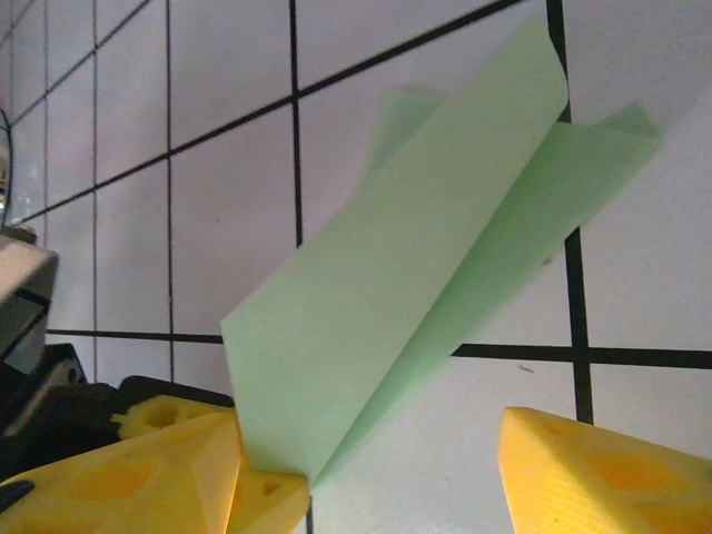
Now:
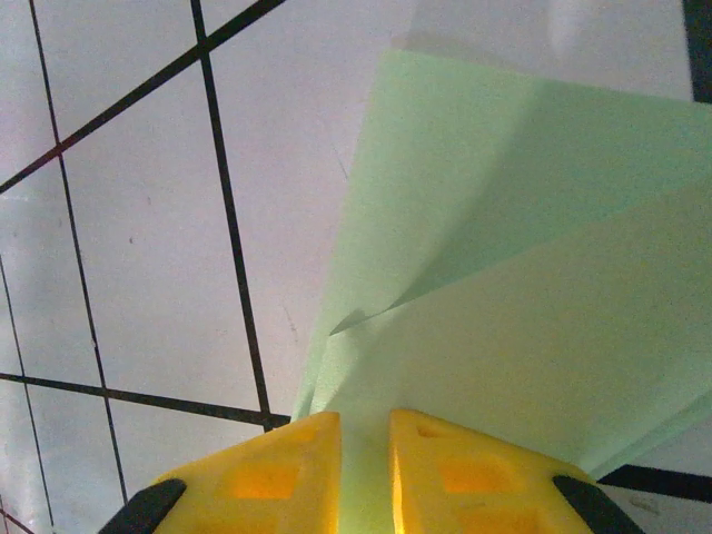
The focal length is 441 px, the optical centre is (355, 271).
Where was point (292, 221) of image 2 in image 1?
[338, 207]
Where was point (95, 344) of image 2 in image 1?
[170, 299]
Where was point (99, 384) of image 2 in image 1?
[167, 331]
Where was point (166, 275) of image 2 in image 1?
[241, 244]
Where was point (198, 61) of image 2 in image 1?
[289, 104]
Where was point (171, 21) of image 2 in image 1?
[275, 78]
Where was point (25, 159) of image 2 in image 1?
[137, 160]
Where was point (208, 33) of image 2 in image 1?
[300, 88]
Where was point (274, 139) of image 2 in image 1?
[333, 156]
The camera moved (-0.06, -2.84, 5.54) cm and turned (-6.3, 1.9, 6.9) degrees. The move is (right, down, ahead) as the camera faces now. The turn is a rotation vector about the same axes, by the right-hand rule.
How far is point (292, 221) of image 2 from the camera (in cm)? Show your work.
In image 1: (338, 207)
Lens distortion: small
With the camera's turn undone = (338, 207) rotated by (6.3, -1.9, -6.9) degrees = (312, 160)
Shift in y = 160 - 221 = -61 px
Pixels from centre = 160 - 271 = -111 px
Depth = (focal length * move down - pixels from centre * move ahead) / shift = (441 * (-2.84) - (-111) * 5.54) / (-61) = (-1252.44 - (-614.94)) / (-61) = -637.5 / (-61) = 10.5 cm
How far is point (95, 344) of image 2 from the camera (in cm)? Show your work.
In image 1: (170, 299)
Lens distortion: small
With the camera's turn undone = (170, 299) rotated by (6.3, -1.9, -6.9) degrees = (155, 274)
Shift in y = 274 - 344 = -70 px
Pixels from centre = 274 - 271 = 3 px
Depth = (focal length * move down - pixels from centre * move ahead) / shift = (441 * (-2.84) - 3 * 5.54) / (-70) = (-1252.44 - 16.62) / (-70) = -1269.06 / (-70) = 18.1 cm
